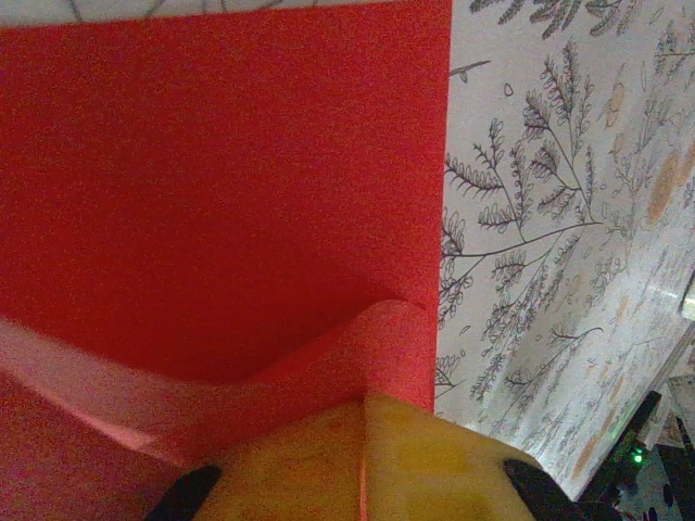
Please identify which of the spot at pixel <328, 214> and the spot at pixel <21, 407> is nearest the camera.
The spot at pixel <21, 407>
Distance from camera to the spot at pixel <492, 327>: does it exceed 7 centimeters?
Yes
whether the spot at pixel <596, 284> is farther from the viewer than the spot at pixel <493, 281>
Yes
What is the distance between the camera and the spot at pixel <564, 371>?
About 19.6 centimeters
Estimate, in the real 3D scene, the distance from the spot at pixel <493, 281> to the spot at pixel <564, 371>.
About 10.9 centimeters
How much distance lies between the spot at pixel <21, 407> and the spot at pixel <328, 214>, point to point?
About 4.8 centimeters
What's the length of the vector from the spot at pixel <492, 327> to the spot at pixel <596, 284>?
About 9.1 centimeters
